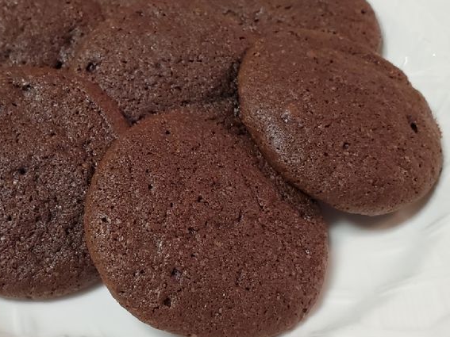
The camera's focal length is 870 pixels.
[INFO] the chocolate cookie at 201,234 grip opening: 0.06 m
